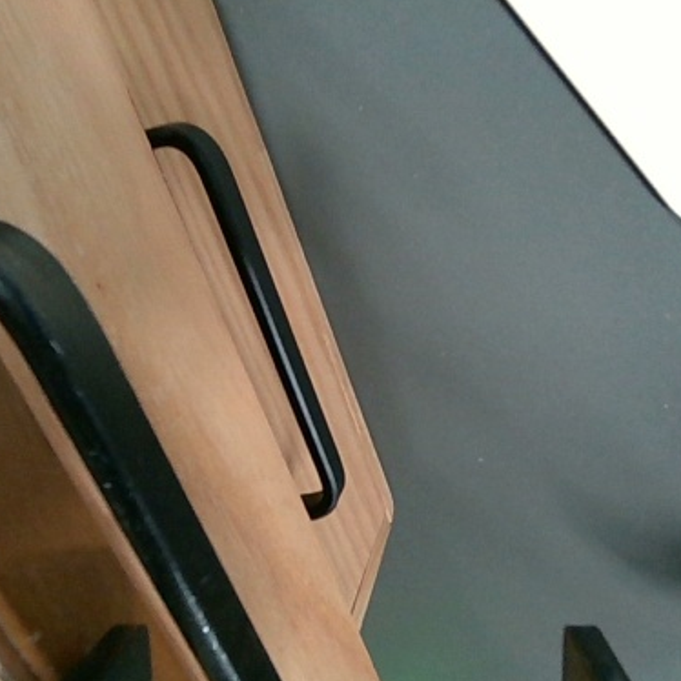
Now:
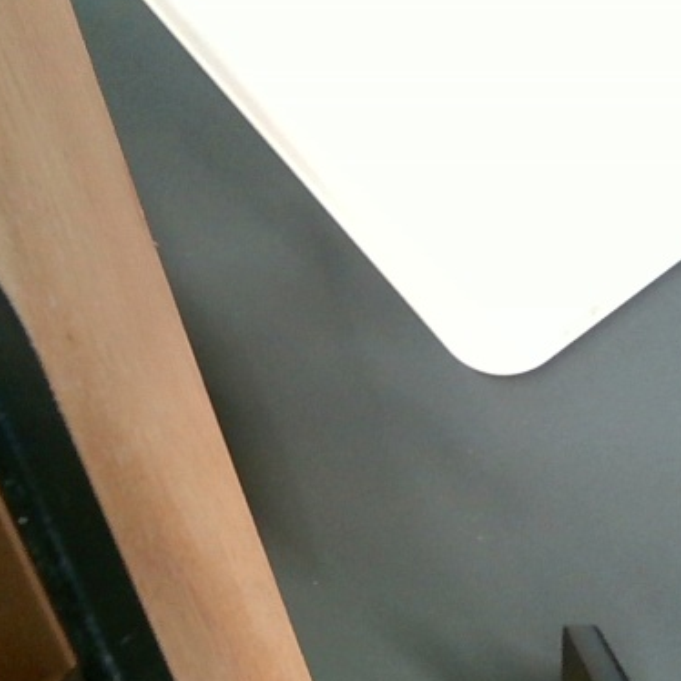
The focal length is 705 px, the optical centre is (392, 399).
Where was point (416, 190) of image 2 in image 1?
[651, 15]
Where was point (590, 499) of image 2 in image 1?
out of view
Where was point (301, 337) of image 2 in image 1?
[490, 194]
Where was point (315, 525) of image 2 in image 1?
[485, 398]
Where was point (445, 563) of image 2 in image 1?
[624, 432]
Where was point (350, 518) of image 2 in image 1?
[525, 389]
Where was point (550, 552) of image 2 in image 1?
out of view
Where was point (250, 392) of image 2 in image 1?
[424, 257]
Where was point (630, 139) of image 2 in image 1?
out of view
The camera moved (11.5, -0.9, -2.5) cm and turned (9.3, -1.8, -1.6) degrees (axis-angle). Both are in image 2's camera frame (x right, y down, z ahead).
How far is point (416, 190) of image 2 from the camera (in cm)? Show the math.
In image 1: (651, 15)
Lens distortion: small
Without the rotation = (651, 15) rotated by (-9.3, 1.8, 1.6) degrees = (666, 156)
Disparity in x = 666 - 416 = 250 px
Pixels from centre = 666 - 392 = 274 px
Depth = (focal length · move right - pixels from centre · move ahead) / disparity = (705 · 11.5 - 274 · (-2.5)) / 250 = (8107.5 - (-685)) / 250 = 8792.5 / 250 = 35.2 cm
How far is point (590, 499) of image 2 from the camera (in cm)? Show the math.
In image 1: out of view, so can't triangulate
Depth by eye ≈ 38.5 cm
